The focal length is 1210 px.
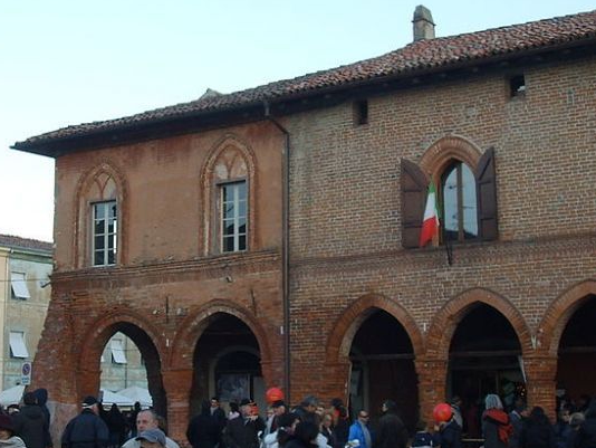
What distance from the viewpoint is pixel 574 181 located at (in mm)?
23035

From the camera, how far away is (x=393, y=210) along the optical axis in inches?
992

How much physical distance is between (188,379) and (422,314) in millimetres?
6324

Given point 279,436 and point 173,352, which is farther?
point 173,352

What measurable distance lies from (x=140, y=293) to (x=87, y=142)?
426 cm

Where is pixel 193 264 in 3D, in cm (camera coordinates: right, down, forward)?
(-241, 93, 2784)

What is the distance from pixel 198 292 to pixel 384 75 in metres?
6.73

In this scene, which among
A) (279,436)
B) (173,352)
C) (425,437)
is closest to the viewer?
(279,436)

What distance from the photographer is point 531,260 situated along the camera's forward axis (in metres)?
23.3

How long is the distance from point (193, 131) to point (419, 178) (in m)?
6.22

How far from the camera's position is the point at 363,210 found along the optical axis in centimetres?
2568

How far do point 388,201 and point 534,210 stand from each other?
3221 mm

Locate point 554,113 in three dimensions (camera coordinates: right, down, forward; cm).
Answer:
(486, -211, 2348)

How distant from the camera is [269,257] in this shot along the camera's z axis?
2674cm

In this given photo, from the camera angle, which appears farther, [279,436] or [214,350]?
[214,350]

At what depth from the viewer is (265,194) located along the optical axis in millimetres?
27145

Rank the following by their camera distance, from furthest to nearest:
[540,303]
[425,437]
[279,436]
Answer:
1. [540,303]
2. [425,437]
3. [279,436]

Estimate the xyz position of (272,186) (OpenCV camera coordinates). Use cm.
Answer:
(-56, -85, 2706)

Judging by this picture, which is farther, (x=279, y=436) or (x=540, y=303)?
(x=540, y=303)

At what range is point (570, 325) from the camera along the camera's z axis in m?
25.8

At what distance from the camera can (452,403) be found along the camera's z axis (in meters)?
26.1

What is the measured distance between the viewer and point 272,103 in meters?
26.9

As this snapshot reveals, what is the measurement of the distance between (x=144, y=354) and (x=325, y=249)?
332 inches
